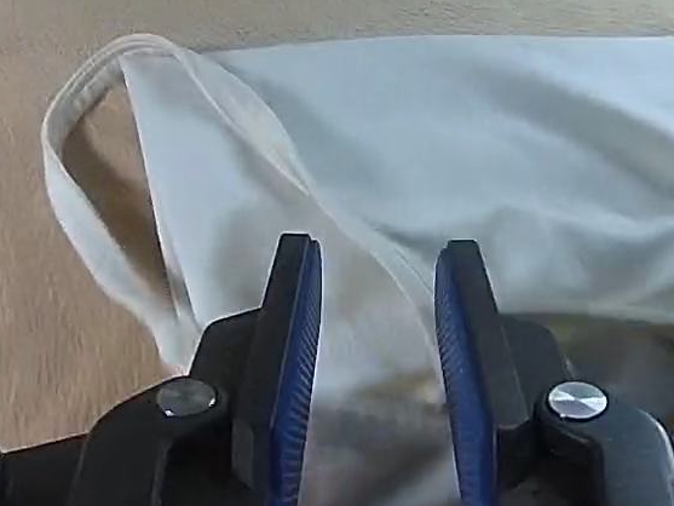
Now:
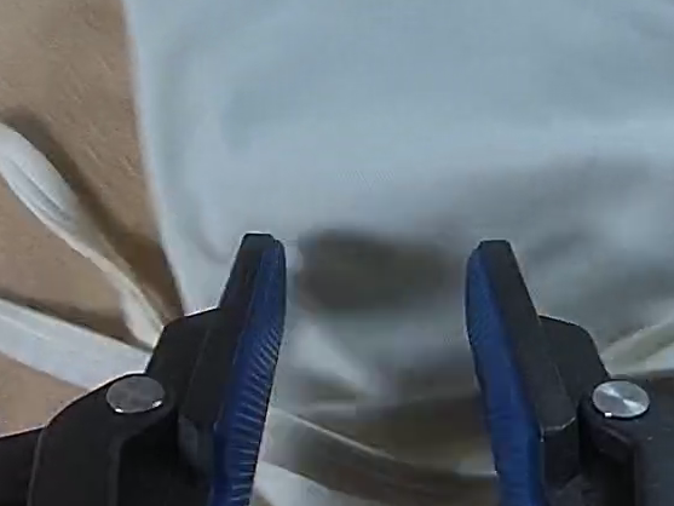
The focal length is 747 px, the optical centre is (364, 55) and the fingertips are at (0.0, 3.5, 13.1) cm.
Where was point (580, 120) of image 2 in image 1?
[482, 206]
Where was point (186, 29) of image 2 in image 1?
[183, 125]
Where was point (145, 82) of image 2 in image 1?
[148, 164]
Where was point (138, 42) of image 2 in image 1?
[141, 134]
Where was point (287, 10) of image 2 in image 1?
[251, 119]
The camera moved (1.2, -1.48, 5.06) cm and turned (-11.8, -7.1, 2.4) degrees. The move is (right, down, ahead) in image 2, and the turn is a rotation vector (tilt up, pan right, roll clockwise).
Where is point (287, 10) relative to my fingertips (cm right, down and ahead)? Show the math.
Same point in image 1: (251, 119)
Lens distortion: small
With the camera's turn undone = (251, 119) rotated by (11.8, 7.1, -2.4) degrees = (344, -33)
Disparity in x = 344 - 287 = 57 px
Pixels from centre = 344 - 364 = -20 px
Depth = (focal length * move right - pixels from centre * move ahead) / disparity = (747 * 1.2 - (-20) * 5.06) / 57 = (896.4 - (-101.2)) / 57 = 997.6 / 57 = 17.5 cm
Right of the camera = (x - centre x) * depth / focal length = (287 - 364) * 17.5 / 747 = -1.8 cm
Down from the camera = (y - centre y) * depth / focal length = (10 - 55) * 17.5 / 747 = -1.1 cm
Offset = (right, down, depth) - fingertips = (-1.8, -1.1, 17.5) - (0.0, 3.5, 13.1) = (-1.8, -4.6, 4.4) cm
Between the fingers? no
